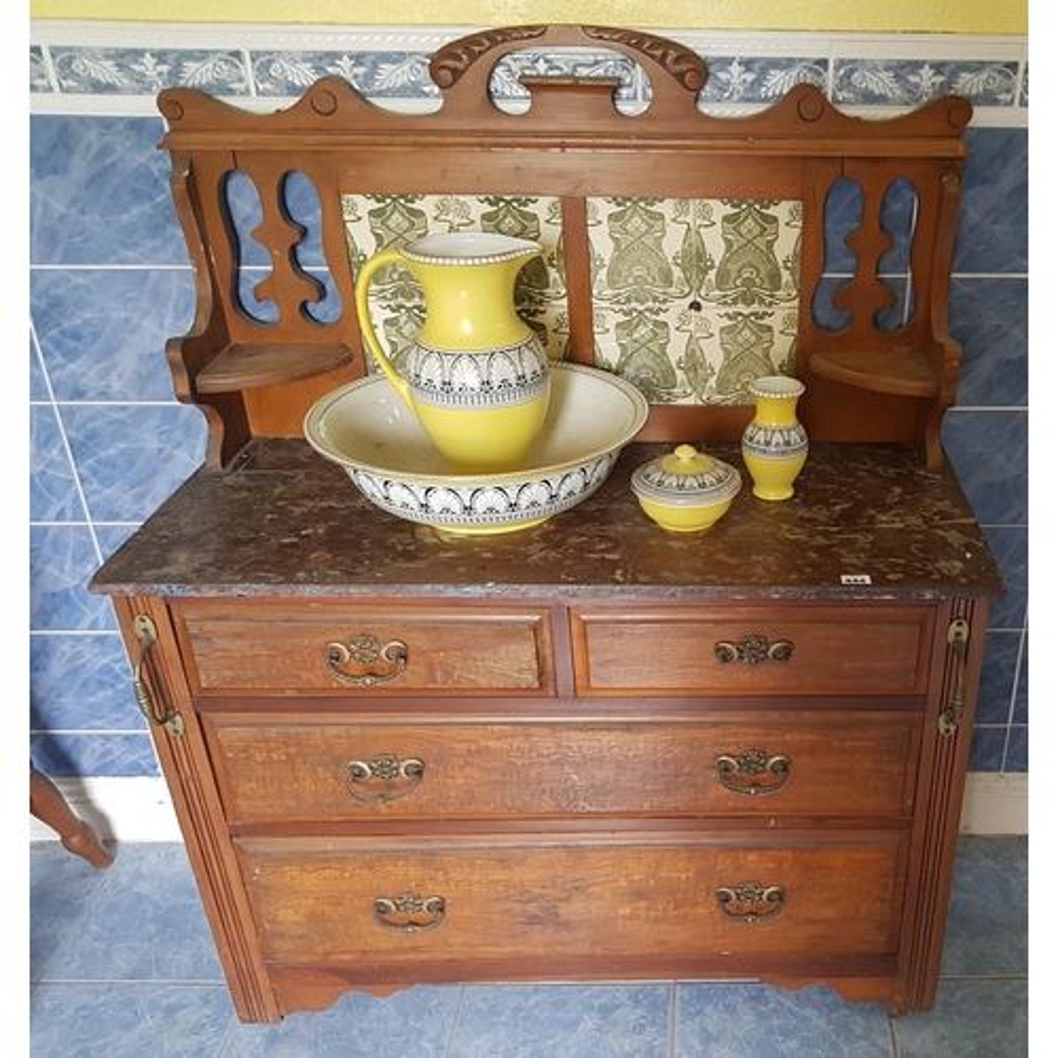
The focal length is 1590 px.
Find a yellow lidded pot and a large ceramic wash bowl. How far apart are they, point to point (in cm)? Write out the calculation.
Yellow lidded pot: at (686, 489), depth ≈ 181.1 cm
Large ceramic wash bowl: at (479, 498), depth ≈ 178.5 cm
Offset across the image ≈ 23.6 cm
Depth offset = 181.1 - 178.5 = 2.6 cm
Total distance = √(offset across the image² + depth offset²) = √(23.6² + 2.6²) = 23.7 cm
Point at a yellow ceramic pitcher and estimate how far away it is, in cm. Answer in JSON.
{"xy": [468, 350], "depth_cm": 181.9}
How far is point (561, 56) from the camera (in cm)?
188.9
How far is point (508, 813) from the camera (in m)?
1.921
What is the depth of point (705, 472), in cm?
182.8
